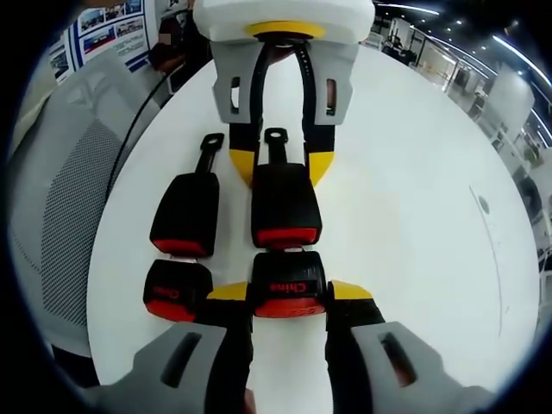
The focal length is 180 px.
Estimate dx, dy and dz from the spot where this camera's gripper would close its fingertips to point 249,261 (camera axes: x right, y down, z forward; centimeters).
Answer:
(-3.0, -1.8, 1.6)

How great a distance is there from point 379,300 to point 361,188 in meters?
0.119

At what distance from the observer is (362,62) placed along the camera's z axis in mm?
474

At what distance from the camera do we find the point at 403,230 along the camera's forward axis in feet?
0.534

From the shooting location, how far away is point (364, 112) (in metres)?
0.290

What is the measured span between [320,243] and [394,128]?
0.915 ft

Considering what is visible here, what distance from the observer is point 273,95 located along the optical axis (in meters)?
0.297

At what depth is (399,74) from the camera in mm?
471

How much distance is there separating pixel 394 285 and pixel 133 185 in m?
0.314

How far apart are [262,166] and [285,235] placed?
65mm

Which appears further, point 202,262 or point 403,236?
point 403,236

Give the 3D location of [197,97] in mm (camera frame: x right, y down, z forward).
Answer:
(-172, -222, 296)

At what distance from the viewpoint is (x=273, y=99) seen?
0.287m

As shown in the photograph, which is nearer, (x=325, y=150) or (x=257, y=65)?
(x=257, y=65)

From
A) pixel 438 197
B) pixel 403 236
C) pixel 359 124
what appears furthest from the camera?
pixel 359 124

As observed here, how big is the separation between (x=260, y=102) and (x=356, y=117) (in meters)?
0.230

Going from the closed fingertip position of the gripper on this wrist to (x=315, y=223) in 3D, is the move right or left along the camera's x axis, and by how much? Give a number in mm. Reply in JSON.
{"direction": "right", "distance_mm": 20}

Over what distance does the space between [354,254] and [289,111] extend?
0.762ft

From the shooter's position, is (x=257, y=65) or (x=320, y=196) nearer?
(x=257, y=65)

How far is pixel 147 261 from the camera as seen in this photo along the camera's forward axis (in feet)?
0.436

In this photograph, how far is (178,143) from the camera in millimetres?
218

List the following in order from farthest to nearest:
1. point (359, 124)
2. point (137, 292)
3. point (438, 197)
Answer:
point (359, 124) > point (438, 197) > point (137, 292)

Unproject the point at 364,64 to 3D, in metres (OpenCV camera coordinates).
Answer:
(0.302, -0.521, 0.465)

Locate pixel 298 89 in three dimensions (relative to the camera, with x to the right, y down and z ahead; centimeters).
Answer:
(3.5, -24.0, 31.8)

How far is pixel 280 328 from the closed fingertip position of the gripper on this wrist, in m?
0.031

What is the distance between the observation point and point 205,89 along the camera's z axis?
12.53 inches

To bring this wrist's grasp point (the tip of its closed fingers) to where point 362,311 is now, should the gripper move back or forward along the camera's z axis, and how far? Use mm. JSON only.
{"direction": "back", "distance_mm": 55}
